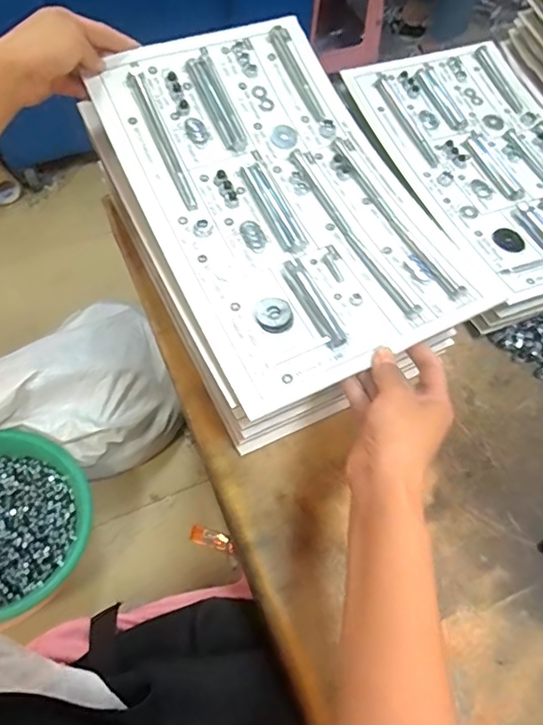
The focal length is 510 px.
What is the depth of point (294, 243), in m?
0.451
